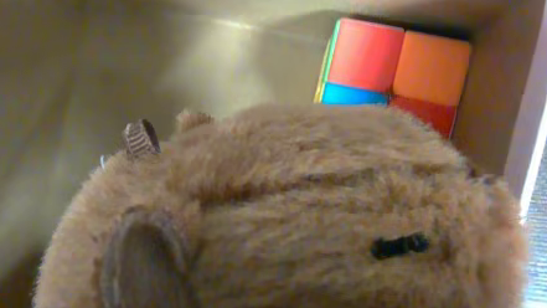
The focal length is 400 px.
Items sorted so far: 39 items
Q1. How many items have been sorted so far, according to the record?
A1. 39 items

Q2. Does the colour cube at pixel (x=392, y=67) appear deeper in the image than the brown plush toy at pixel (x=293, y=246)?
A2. Yep.

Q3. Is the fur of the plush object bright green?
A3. No, it is brown.

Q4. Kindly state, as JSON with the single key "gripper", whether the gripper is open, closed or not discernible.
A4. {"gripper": "not discernible"}

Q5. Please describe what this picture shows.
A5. A brown, furry plush object occupies the foreground, with a multicoloured cube behind it inside what appears to be a box.

